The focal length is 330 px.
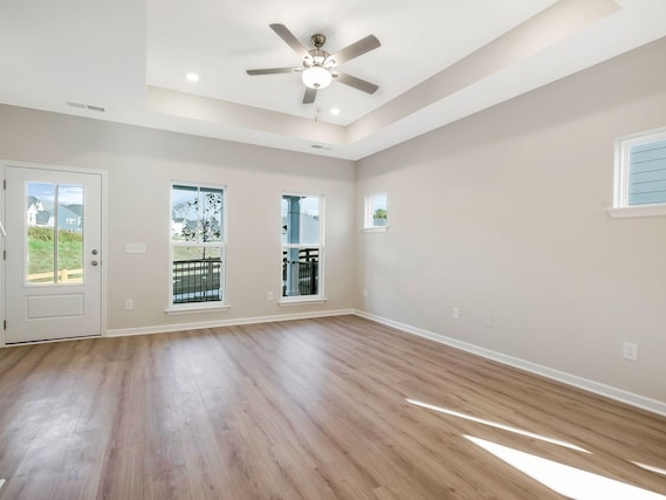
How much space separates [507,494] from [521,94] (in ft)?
11.5

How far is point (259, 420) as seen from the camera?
2.25 m

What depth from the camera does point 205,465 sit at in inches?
69.9

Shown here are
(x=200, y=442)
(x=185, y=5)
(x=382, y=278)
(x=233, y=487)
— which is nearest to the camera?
(x=233, y=487)

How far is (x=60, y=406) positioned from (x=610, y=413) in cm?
408

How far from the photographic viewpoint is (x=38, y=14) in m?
2.26

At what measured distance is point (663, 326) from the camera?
255 centimetres

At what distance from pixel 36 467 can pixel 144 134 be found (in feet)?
12.9

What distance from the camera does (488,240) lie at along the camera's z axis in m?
3.78

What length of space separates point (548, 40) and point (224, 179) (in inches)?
160

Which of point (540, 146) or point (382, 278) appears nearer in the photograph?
point (540, 146)

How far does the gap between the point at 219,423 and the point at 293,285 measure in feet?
12.5

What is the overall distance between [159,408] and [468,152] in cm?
406

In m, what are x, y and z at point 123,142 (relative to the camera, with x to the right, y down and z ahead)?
(-2.77, -1.43, 4.24)

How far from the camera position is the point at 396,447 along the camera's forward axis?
6.52 ft

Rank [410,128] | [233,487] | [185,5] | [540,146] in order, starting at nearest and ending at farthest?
1. [233,487]
2. [185,5]
3. [540,146]
4. [410,128]

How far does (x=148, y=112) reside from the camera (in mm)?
3866

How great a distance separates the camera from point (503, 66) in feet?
9.74

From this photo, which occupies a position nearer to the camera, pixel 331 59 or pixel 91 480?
pixel 91 480

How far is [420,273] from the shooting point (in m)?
4.64

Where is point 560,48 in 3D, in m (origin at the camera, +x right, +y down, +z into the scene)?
(1.80, -1.60, 2.67)

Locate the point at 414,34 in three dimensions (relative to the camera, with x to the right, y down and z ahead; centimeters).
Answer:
(73, -192, 295)
